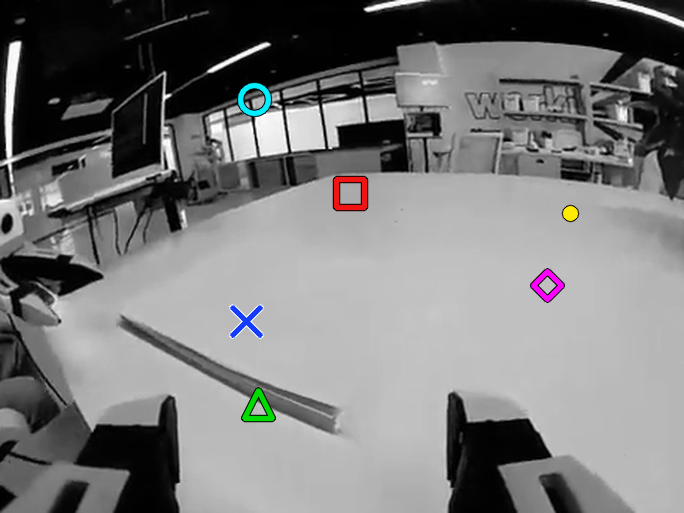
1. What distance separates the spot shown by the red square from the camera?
Approx. 87.7 cm.
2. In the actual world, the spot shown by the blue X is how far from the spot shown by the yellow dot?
Approx. 62.3 cm.
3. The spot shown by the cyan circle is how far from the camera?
Approx. 521.1 cm.
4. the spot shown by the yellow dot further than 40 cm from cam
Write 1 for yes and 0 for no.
1
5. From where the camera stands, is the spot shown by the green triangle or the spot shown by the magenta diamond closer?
The spot shown by the green triangle.
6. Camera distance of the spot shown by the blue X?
Approx. 26.9 cm.
